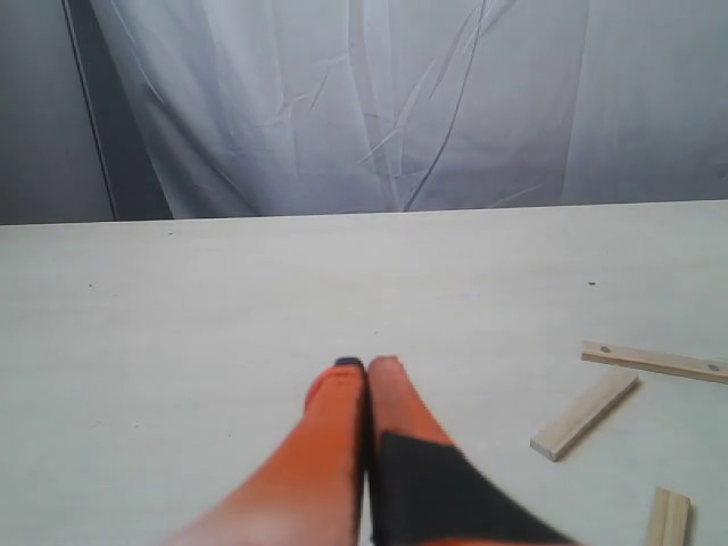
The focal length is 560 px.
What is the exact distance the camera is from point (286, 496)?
0.07 metres

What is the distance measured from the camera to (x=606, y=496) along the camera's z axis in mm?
329

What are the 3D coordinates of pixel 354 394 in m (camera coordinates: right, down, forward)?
(-0.001, 0.025, 0.097)

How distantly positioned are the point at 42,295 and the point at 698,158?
2.893 feet

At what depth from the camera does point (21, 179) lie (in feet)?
2.94

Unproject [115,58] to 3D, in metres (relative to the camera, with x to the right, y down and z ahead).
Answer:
(-0.372, -0.286, 0.855)

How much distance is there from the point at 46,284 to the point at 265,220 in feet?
0.81

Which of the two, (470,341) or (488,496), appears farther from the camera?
(470,341)

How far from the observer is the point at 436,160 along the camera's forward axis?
33.04 inches

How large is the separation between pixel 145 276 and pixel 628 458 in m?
0.45

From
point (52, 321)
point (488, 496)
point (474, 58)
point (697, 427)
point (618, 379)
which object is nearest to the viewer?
point (488, 496)

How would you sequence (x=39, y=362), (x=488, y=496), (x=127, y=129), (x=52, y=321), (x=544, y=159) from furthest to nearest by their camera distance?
1. (x=127, y=129)
2. (x=544, y=159)
3. (x=52, y=321)
4. (x=39, y=362)
5. (x=488, y=496)

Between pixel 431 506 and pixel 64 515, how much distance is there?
13.29 inches

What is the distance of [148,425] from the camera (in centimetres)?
38.6

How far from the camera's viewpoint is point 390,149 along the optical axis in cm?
83.1

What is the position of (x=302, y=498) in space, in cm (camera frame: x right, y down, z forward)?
(-0.7, 3.0, 6.8)

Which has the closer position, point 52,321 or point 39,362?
point 39,362

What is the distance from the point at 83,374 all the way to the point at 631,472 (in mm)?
392

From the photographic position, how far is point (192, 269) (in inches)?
22.96

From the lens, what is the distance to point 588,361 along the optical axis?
17.29 inches

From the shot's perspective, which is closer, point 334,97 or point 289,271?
point 289,271

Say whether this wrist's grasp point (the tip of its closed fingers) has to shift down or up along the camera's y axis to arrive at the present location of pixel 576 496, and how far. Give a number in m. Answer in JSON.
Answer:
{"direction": "down", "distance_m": 0.113}

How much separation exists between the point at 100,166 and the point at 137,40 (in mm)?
321

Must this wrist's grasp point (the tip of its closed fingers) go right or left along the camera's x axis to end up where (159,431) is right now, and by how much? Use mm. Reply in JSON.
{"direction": "left", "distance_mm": 138}

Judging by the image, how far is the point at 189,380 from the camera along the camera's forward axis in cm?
42.6

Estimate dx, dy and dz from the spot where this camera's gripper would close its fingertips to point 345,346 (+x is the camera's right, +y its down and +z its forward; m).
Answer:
(-0.015, 0.049, 0.340)

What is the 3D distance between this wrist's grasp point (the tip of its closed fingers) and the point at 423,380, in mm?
312
